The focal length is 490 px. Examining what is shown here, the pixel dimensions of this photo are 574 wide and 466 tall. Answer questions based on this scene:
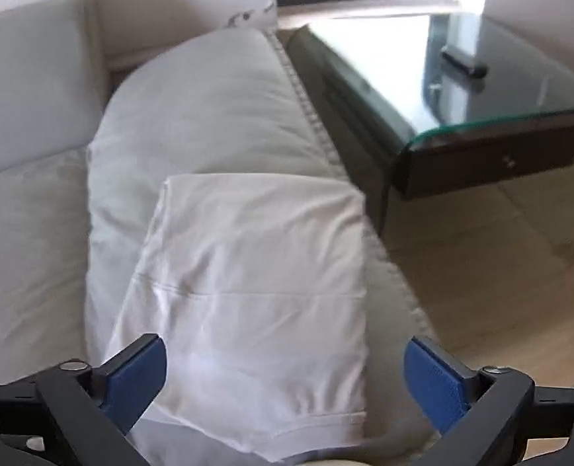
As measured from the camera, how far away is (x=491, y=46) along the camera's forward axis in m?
0.839

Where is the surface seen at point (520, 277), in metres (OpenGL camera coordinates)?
(0.483, -0.091, -0.939)

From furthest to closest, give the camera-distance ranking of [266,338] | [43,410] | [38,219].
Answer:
[38,219]
[266,338]
[43,410]

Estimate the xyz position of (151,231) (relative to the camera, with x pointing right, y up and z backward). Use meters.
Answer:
(-0.132, 0.002, -0.471)

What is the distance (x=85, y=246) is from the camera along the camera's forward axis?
0.567 metres

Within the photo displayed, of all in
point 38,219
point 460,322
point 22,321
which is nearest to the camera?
point 22,321

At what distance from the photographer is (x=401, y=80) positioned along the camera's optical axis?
0.725 meters

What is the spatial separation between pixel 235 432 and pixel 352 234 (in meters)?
0.186

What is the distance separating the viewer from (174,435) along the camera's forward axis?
14.07 inches

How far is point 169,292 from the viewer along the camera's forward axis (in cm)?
41.9

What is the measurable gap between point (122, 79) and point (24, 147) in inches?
8.30

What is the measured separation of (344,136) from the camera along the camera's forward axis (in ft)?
2.678

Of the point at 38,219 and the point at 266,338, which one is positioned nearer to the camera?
the point at 266,338

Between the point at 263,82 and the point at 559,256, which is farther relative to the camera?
the point at 559,256

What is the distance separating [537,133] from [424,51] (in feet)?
0.860

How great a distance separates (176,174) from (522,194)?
0.880 meters

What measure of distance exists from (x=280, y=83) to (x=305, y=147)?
147mm

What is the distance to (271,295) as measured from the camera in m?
0.375

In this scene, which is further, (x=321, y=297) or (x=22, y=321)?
(x=22, y=321)

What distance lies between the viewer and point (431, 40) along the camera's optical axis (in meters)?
0.847

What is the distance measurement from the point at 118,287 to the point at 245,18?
59.8 cm

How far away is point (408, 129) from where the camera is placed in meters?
0.631

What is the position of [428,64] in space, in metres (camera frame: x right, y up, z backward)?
(0.237, 0.282, -0.767)
